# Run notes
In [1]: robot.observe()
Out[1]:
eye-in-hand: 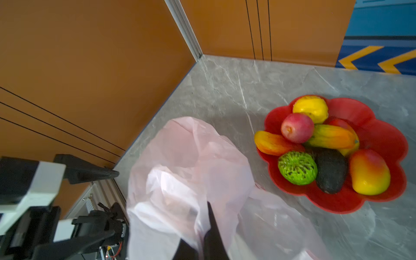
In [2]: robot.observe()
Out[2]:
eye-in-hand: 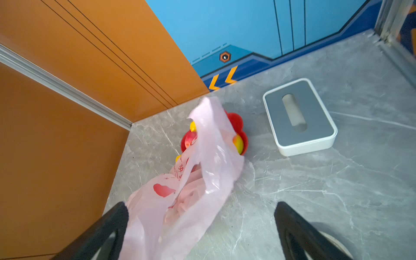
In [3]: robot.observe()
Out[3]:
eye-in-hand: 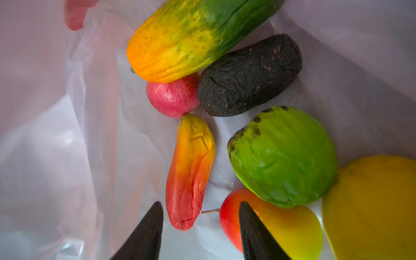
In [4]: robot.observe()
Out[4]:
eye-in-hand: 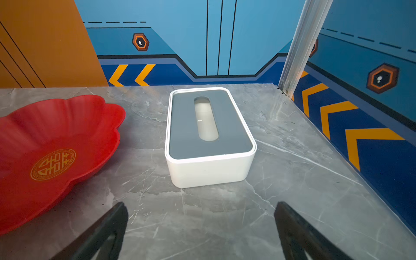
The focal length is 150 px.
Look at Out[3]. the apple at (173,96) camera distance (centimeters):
15
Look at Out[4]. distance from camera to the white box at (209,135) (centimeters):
22
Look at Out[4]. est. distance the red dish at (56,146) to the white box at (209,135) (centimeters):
29
